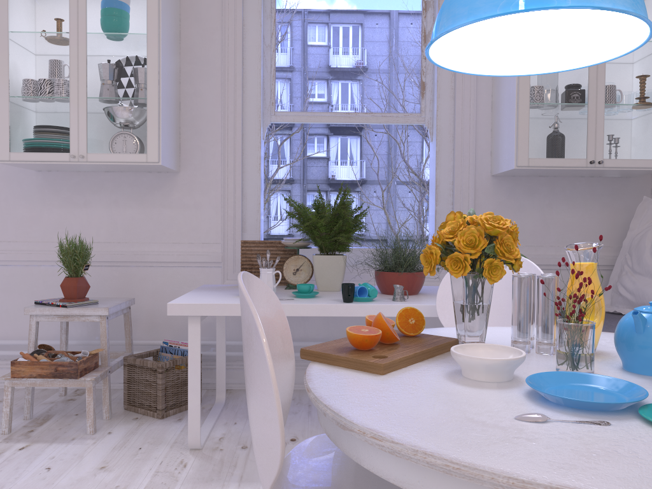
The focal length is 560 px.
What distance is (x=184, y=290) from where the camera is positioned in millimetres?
3263

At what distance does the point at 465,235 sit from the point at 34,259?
2.75 metres

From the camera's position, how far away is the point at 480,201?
3.28m

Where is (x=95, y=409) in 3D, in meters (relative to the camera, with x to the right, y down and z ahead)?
(-1.03, 0.74, 2.52)

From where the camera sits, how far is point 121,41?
9.26 feet

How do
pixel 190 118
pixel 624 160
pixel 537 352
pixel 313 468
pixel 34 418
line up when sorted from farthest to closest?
pixel 190 118, pixel 624 160, pixel 34 418, pixel 537 352, pixel 313 468

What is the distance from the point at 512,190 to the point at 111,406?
2450 millimetres

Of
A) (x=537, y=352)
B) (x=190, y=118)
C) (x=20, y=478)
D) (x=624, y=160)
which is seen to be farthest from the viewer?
(x=190, y=118)

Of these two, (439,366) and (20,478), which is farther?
(20,478)

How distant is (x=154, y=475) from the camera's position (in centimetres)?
210

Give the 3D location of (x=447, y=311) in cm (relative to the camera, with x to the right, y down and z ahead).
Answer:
(45, 25, 209)

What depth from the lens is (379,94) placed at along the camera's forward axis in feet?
11.1

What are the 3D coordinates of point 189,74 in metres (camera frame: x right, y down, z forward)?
(-0.78, -0.97, 3.23)

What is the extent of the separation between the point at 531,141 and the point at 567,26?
4.08ft

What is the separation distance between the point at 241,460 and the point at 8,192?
2.12m

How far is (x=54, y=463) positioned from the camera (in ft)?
7.21

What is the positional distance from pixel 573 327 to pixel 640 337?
0.14 metres

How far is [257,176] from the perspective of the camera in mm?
3286

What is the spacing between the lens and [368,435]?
0.83m

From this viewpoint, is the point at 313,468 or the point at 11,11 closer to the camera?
the point at 313,468

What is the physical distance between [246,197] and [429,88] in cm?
128

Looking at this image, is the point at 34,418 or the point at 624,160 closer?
the point at 34,418

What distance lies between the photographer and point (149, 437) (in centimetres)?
247
